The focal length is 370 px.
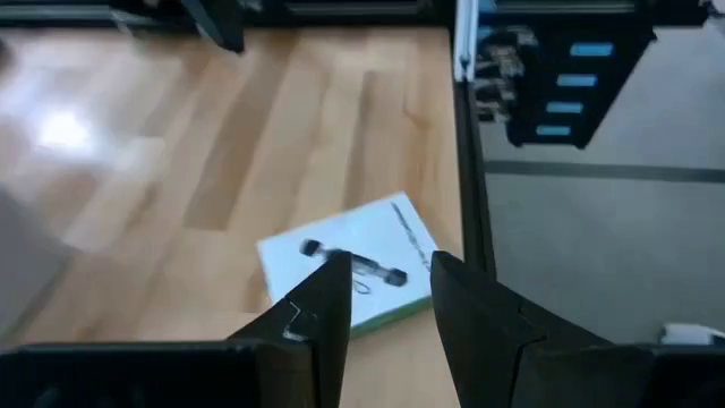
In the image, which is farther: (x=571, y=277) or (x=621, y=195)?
(x=621, y=195)

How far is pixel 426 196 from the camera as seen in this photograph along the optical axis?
0.312 m

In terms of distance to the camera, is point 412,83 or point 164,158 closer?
point 164,158

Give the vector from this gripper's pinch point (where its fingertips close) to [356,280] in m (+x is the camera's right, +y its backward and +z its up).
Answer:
(-0.016, -0.146, -0.032)

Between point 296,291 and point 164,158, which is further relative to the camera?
point 164,158

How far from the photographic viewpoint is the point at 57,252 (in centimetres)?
26.4

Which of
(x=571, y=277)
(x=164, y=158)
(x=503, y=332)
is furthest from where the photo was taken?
(x=571, y=277)

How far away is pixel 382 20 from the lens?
0.465m

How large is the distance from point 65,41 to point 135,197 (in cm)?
36.3

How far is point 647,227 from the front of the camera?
1080 millimetres

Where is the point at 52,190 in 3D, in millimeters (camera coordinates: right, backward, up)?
(-301, -349, 16)

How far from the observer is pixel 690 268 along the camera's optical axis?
996 millimetres

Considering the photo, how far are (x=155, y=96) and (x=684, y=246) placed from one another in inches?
52.31

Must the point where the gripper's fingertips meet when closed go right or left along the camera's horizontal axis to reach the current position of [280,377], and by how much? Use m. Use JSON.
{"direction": "left", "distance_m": 0.021}

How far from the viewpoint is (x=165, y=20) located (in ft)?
1.559

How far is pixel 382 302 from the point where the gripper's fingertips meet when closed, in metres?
0.142

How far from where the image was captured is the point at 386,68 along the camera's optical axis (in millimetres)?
425

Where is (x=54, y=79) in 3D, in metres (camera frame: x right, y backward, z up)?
(-0.397, -0.464, 0.163)

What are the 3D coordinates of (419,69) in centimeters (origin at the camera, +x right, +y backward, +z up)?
(6.2, -42.0, 15.8)

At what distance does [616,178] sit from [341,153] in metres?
1.197

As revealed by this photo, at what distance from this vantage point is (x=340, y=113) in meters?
0.384

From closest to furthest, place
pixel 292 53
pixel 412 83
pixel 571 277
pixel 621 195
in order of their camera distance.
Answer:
pixel 412 83 → pixel 292 53 → pixel 571 277 → pixel 621 195

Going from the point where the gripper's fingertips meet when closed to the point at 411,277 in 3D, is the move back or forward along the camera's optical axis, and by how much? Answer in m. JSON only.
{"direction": "forward", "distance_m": 0.145}

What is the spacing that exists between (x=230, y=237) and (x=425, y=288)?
164mm

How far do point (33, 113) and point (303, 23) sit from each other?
0.338 meters

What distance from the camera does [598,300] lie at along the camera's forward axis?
0.963 m

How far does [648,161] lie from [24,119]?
5.163 feet
